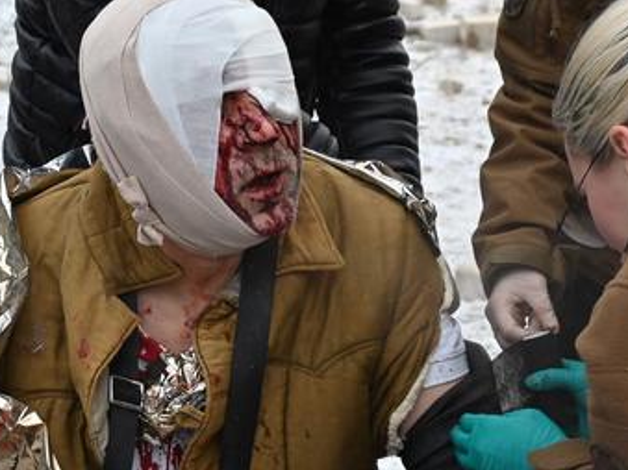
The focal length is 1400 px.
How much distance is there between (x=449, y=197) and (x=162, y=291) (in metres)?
3.99

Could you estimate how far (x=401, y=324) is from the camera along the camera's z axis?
2089mm

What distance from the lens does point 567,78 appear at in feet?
6.14

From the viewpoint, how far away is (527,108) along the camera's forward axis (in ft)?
8.62

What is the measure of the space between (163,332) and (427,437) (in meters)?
0.43

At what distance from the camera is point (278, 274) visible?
80.0 inches

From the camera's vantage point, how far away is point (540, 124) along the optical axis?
2613 mm

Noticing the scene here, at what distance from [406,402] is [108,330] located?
1.48ft

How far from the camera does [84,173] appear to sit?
6.99ft

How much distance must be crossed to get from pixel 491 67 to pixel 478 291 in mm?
3005

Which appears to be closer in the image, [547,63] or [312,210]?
[312,210]

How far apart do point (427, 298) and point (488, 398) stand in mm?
199

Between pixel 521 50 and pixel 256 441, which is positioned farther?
pixel 521 50

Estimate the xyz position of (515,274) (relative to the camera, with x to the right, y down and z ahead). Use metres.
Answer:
(0.36, 0.07, 2.47)

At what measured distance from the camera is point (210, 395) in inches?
79.1

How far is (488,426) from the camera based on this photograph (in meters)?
2.02

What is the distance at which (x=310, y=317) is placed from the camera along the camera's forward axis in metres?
2.06

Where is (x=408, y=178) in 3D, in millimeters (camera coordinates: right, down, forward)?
(176, -105, 2597)

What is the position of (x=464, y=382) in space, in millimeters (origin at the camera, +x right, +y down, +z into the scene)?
(231, 227, 2143)

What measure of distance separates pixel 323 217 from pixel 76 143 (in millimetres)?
747

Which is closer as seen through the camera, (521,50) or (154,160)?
(154,160)
